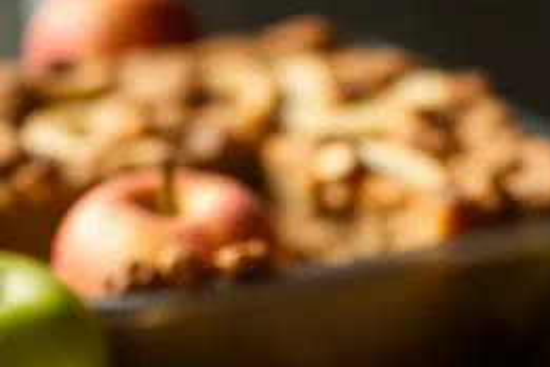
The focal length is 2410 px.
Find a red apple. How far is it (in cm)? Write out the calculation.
Position in the image: (152, 224)
Edges: (51, 252), (260, 199)
Size in pixels = sqrt((260 - 51)^2 + (252 - 199)^2) = 216 px
Physical size ≈ 6.2 cm
Distance from the camera = focal length * physical size / size in pixels = 2410 * 6.2 / 216 = 69.2 cm
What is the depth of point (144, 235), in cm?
67.9
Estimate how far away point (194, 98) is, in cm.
80.7
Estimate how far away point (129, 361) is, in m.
0.670
